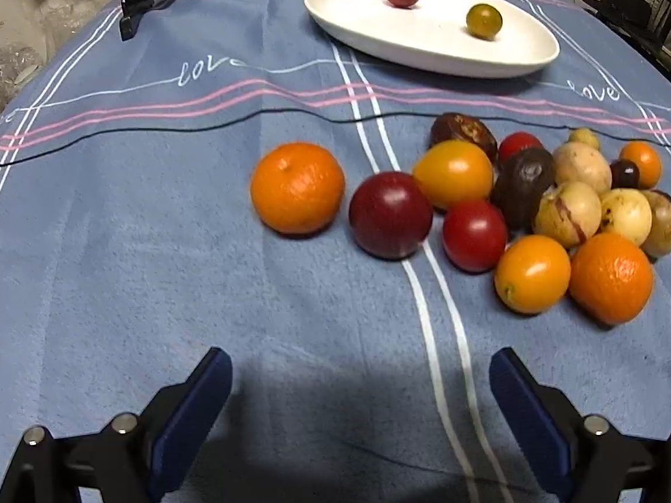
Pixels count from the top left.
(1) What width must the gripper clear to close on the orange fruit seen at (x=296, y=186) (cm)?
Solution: 4.3 centimetres.
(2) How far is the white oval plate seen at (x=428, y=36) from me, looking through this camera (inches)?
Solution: 11.7 inches.
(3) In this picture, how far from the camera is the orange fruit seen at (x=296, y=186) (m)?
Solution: 0.151 metres.
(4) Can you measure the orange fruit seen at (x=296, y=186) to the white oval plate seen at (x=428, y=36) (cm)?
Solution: 25.2 centimetres.
